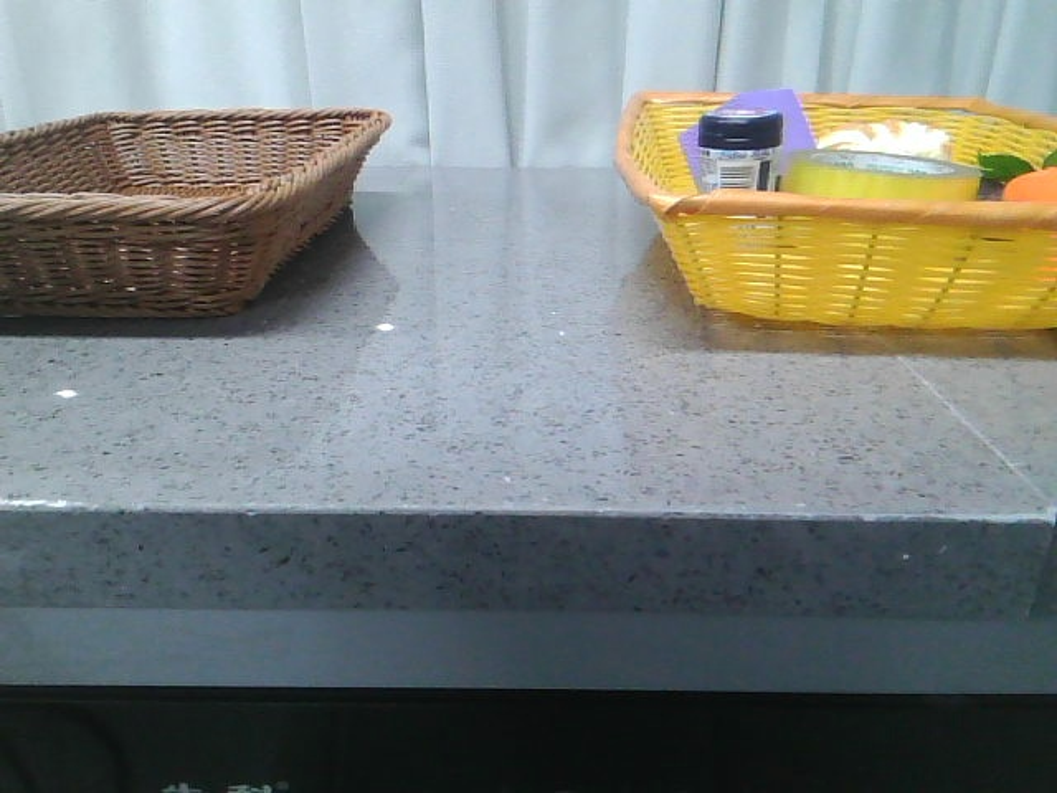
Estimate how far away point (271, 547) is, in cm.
25.8
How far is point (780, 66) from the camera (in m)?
0.817
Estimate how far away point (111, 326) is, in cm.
40.2
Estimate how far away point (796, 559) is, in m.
0.256
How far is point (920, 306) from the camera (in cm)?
35.6
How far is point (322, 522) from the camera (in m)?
0.254
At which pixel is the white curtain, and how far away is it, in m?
(451, 85), 0.800 m
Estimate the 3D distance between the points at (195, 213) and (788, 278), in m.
0.259
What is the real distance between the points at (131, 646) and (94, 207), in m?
0.185
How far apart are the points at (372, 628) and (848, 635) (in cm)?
17.1
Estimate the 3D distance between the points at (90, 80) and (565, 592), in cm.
80.9
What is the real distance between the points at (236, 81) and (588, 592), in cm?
75.6
